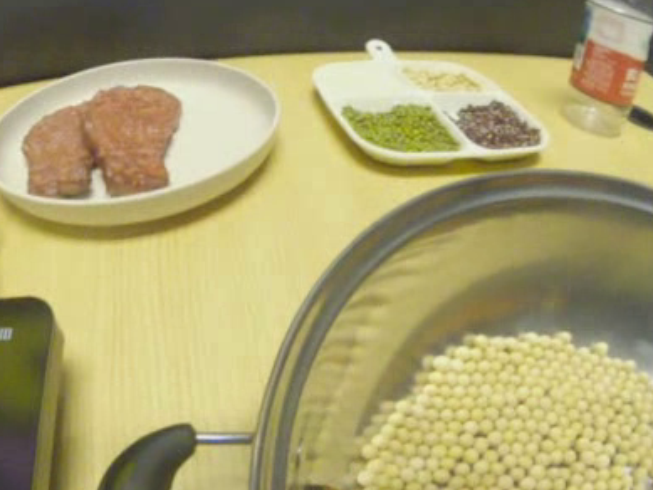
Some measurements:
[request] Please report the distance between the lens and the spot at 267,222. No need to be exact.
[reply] Roughly 31 cm.
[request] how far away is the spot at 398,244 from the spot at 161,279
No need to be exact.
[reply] Best guess: 14 cm.
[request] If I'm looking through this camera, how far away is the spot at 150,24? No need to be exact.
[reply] It's 46 cm away.
